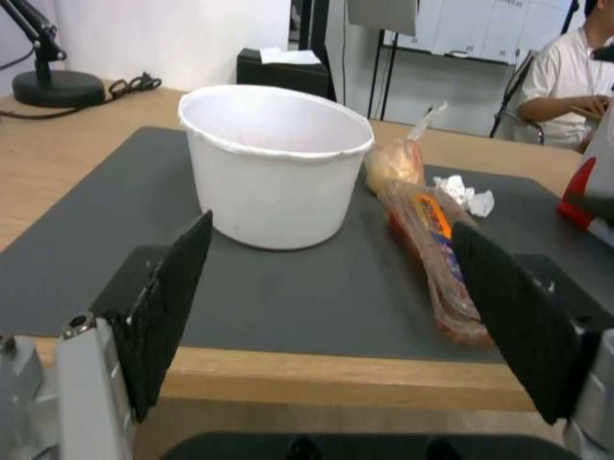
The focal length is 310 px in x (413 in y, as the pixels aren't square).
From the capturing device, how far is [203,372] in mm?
222

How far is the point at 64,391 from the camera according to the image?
2.45 inches

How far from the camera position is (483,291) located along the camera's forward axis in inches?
4.19

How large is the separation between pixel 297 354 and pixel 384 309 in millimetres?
94

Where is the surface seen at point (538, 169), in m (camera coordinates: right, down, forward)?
(0.537, -0.101, 0.705)

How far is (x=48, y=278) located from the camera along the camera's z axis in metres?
0.260

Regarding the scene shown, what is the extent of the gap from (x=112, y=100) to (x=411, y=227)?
2.098 ft

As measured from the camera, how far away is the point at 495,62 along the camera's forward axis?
2.877 meters

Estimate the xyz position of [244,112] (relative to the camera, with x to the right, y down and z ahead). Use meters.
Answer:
(-0.089, -0.127, 0.451)

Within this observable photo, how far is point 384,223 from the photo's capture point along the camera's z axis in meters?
0.409

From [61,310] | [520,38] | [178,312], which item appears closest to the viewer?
[178,312]

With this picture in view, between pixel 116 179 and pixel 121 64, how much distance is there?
0.509m

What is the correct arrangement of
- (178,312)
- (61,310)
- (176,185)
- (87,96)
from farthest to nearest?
(87,96) > (176,185) > (61,310) > (178,312)

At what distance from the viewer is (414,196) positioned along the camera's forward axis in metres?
0.363

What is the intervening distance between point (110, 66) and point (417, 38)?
101.42 inches

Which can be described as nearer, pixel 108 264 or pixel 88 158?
pixel 108 264

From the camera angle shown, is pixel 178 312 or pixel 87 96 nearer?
pixel 178 312

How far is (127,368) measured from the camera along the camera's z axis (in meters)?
0.078

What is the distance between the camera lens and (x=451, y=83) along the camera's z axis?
301.0 cm

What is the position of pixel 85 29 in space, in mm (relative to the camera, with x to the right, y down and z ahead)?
(-538, -365, 755)

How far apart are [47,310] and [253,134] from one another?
0.300m

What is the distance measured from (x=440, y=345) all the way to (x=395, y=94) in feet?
9.985

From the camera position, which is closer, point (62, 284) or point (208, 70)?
point (62, 284)
